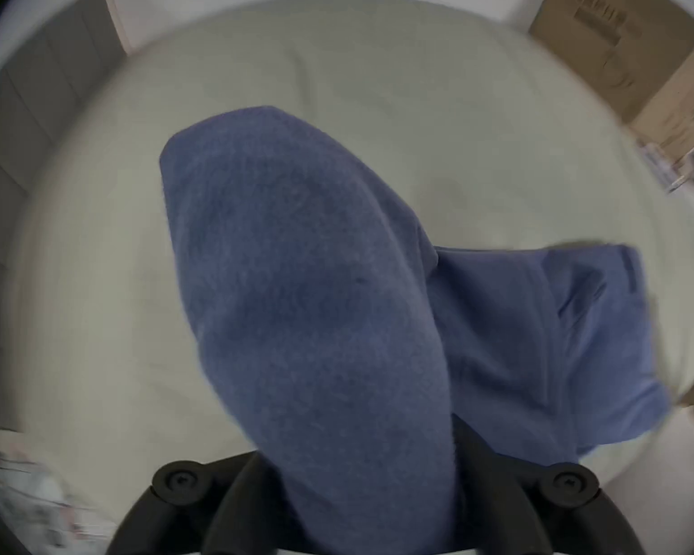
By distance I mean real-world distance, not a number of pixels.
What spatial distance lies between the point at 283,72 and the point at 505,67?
397 millimetres

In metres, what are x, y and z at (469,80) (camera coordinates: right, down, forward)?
(0.173, -0.296, 0.275)

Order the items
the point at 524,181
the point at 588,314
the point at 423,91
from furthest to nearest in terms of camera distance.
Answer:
the point at 423,91 > the point at 524,181 > the point at 588,314

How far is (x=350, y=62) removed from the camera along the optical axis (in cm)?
28.8

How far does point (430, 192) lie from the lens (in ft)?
0.686

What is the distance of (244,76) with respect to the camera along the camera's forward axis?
291mm

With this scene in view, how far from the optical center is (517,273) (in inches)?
7.37

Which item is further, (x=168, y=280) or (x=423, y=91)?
(x=423, y=91)

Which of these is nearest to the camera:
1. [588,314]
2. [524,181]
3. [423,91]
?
[588,314]

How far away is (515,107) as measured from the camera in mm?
257

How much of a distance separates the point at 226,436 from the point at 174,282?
0.452ft

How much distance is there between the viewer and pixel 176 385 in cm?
17.4

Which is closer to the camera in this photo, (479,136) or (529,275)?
(529,275)

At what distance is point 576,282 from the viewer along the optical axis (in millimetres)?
181

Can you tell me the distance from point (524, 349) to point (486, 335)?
3.9 centimetres

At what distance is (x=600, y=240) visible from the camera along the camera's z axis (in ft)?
0.617

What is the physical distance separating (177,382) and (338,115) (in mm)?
303

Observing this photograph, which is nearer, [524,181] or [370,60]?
[524,181]

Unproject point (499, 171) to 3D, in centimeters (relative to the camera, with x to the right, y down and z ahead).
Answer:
(15.5, -11.1, 21.7)

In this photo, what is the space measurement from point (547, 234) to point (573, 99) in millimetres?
424

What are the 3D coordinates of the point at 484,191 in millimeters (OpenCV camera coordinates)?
(128, -82, 209)

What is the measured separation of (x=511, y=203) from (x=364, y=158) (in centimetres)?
14.9

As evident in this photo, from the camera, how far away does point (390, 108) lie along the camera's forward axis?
248 millimetres
